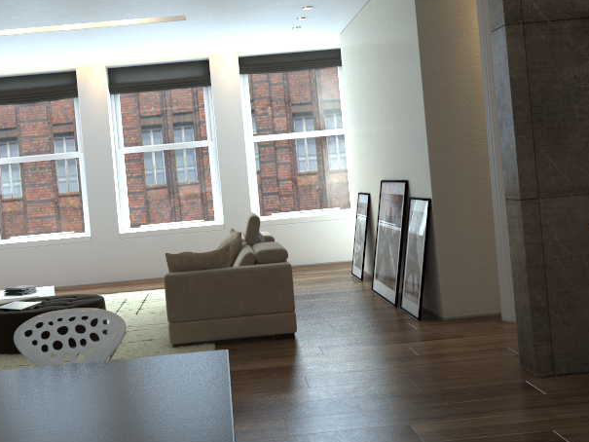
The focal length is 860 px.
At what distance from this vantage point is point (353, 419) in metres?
4.54

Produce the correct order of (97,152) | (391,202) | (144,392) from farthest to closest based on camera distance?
(97,152)
(391,202)
(144,392)

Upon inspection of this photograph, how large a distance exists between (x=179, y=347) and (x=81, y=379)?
165 inches

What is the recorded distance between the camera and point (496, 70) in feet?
17.1

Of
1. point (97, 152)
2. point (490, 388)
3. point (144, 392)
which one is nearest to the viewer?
point (144, 392)

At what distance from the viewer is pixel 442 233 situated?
7.11m

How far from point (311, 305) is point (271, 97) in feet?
15.2

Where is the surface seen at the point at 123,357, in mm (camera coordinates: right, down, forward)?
(-1287, 1025, 6466)

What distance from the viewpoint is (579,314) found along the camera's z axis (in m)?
5.11

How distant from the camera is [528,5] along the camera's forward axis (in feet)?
16.4

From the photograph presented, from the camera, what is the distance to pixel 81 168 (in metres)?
12.0

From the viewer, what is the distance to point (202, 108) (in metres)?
12.2

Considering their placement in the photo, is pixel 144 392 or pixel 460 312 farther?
pixel 460 312

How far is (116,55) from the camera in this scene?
1091 cm

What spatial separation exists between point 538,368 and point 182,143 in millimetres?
7930

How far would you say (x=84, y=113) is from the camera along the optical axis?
11681mm

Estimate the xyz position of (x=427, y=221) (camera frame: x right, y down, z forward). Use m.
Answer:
(1.08, 0.00, 7.13)

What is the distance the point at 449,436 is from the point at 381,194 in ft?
16.5

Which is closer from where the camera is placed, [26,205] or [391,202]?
[391,202]

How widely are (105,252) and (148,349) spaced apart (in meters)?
5.31

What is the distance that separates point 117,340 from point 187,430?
1.42m

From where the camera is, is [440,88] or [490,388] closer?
[490,388]

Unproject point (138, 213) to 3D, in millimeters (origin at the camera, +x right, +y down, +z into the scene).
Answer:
(-2210, -103, 12144)
